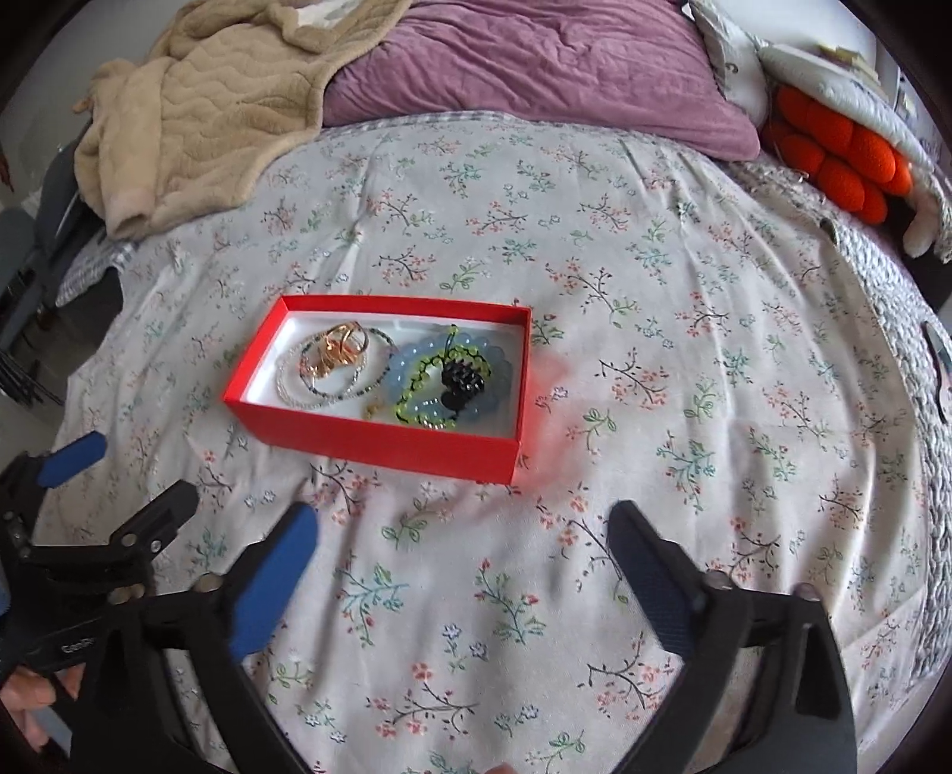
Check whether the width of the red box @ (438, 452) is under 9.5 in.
yes
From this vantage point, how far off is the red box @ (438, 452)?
193 mm
